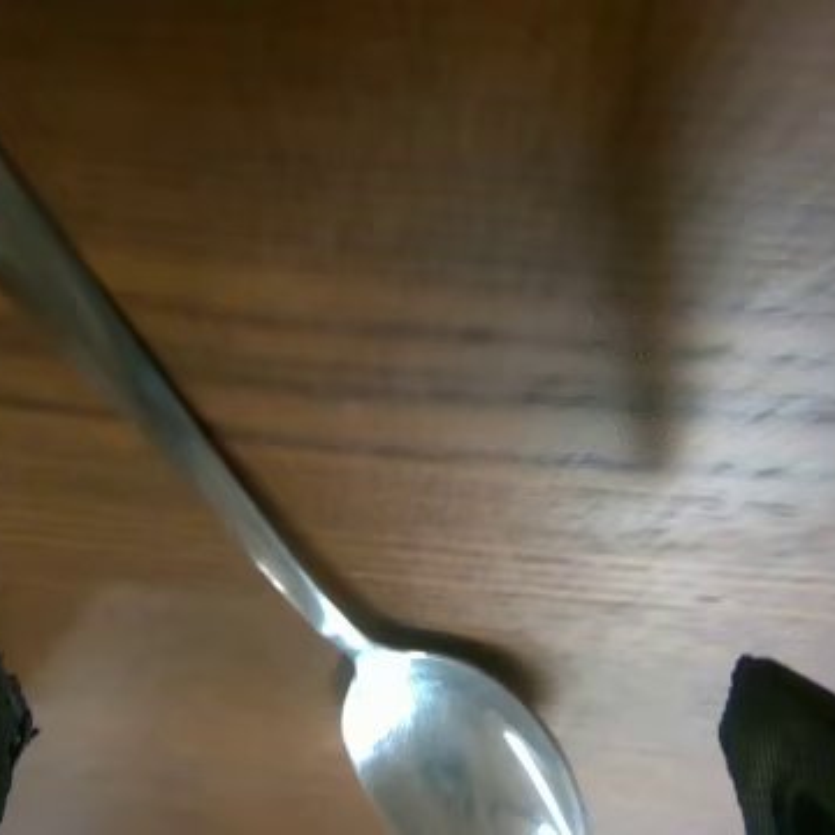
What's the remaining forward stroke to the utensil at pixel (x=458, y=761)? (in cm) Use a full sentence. Along the tool axis, the utensil at pixel (x=458, y=761) sits beyond the tool tip by 3.5cm.
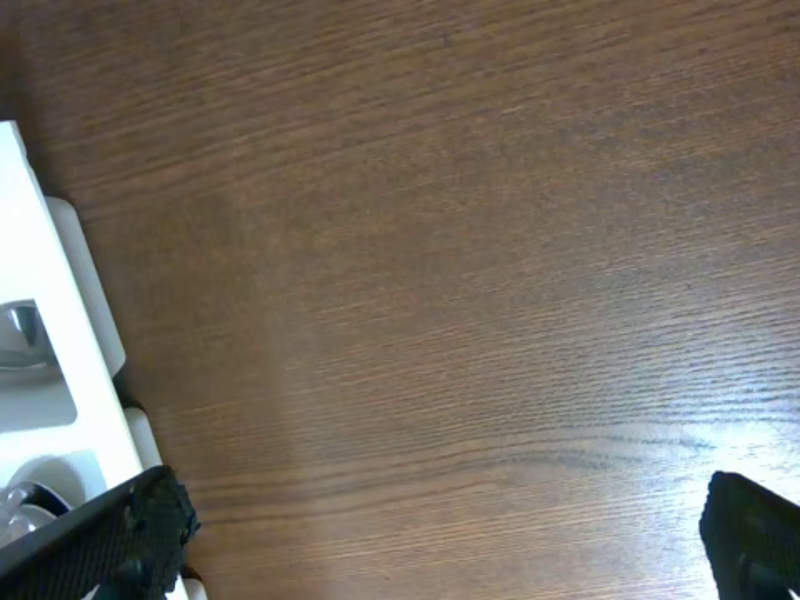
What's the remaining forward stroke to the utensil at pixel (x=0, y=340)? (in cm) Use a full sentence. Along the tool axis, the utensil at pixel (x=0, y=340) sits beyond the tool tip by 15.3cm.
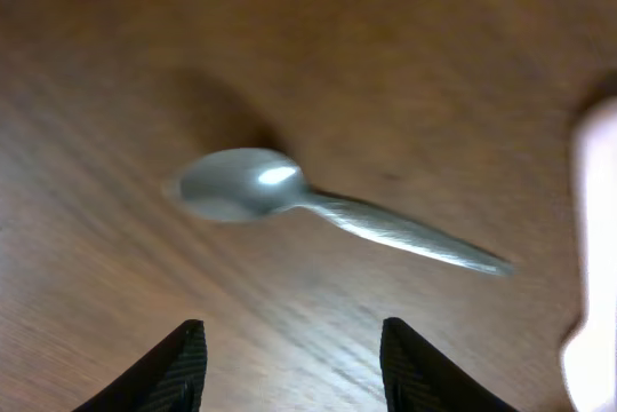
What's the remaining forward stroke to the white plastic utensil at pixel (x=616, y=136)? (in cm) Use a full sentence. Along the tool axis, the white plastic utensil at pixel (x=616, y=136) sits beyond the tool tip by 5.1cm.
